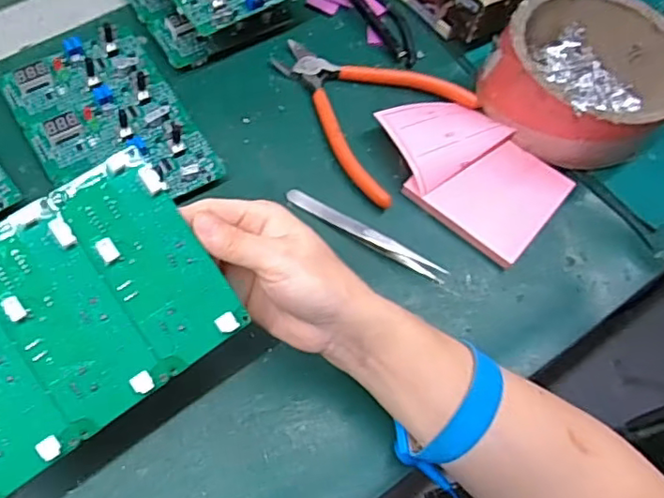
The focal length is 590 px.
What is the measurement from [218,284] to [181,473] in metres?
0.112

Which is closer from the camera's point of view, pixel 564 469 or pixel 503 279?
pixel 564 469

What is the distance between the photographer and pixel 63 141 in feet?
1.226

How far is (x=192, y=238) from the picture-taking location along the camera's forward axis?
28.4 cm

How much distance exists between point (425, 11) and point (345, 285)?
0.292 meters

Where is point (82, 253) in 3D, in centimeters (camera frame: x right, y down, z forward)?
(-12.0, 0.2, 26.2)

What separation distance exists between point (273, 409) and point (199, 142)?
187 millimetres

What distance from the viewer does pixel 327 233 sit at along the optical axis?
15.77 inches

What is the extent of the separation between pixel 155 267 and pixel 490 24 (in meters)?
0.335

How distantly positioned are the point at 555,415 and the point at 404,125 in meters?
0.208

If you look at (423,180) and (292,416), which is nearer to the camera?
(292,416)

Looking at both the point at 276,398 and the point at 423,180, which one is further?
the point at 423,180

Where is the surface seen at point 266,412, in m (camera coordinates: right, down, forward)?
(-0.040, 0.095, 0.334)

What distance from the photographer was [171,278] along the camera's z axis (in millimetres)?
276

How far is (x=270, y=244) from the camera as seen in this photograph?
286 millimetres

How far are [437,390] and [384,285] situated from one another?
101mm

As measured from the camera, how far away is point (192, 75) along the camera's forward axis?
1.433 feet

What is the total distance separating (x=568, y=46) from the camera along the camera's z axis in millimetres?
508

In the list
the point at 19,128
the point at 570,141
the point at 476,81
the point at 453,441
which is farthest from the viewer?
the point at 476,81

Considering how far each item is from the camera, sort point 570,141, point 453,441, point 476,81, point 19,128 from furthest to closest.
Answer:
point 476,81, point 570,141, point 19,128, point 453,441

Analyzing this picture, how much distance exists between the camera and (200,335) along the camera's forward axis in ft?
0.905

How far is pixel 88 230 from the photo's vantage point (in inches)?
10.44

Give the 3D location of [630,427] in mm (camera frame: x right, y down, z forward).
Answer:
(444, 281, 1008)
